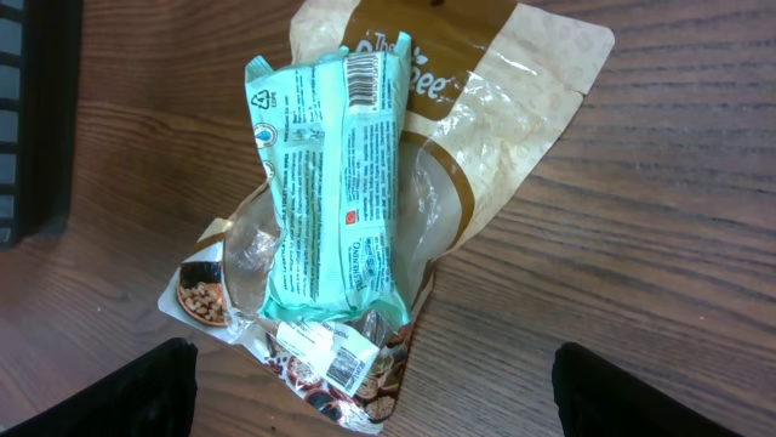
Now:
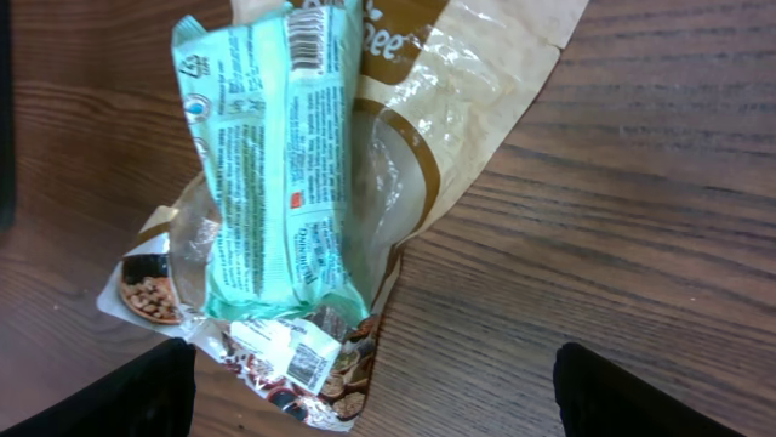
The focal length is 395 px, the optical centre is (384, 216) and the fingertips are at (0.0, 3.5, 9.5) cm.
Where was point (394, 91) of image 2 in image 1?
[437, 126]
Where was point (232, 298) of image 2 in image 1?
[287, 301]
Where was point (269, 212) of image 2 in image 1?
[325, 227]
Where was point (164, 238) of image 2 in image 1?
[217, 247]
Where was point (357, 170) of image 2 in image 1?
[400, 193]
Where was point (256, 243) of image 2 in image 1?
[314, 253]
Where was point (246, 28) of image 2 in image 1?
[310, 68]
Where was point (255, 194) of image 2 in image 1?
[314, 211]
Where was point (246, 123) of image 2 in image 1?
[308, 149]
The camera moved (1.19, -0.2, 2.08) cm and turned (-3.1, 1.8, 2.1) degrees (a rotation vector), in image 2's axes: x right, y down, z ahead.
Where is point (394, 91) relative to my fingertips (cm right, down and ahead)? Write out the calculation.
In image 1: (437, 126)
Lens distortion: small
Without the rotation = (437, 126) rotated by (3.1, -1.8, -2.1) degrees = (421, 102)
Shift in x = 421 - 394 = 27 px
Pixels from centre = 421 - 384 = 37 px
Depth = (focal length * move right - pixels from centre * move ahead) / shift = (395 * 1.19 - 37 * 2.08) / 27 = (470.05 - 76.96) / 27 = 393.09 / 27 = 14.6 cm
Right of the camera = (x - centre x) * depth / focal length = (394 - 384) * 14.6 / 395 = 0.4 cm
Down from the camera = (y - centre y) * depth / focal length = (91 - 216) * 14.6 / 395 = -4.6 cm
From the fingertips = (right, down, depth) - fingertips = (0.4, -4.6, 14.6) - (0.0, 3.5, 9.5) = (0.4, -8.1, 5.1) cm
Between the fingers? no
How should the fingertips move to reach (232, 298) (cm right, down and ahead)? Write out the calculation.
In image 1: (287, 301)
Lens distortion: small
Without the rotation = (287, 301) rotated by (3.1, -1.8, -2.1) degrees = (278, 283)
Shift in x = 278 - 232 = 46 px
Pixels from centre = 278 - 384 = -106 px
Depth = (focal length * move right - pixels from centre * move ahead) / shift = (395 * 1.19 - (-106) * 2.08) / 46 = (470.05 - (-220.48)) / 46 = 690.53 / 46 = 15.0 cm
Right of the camera = (x - centre x) * depth / focal length = (232 - 384) * 15.0 / 395 = -5.8 cm
Down from the camera = (y - centre y) * depth / focal length = (298 - 216) * 15.0 / 395 = 3.1 cm
From the fingertips = (right, down, depth) - fingertips = (-5.8, 3.1, 15.0) - (0.0, 3.5, 9.5) = (-5.8, -0.4, 5.5) cm
Between the fingers? no
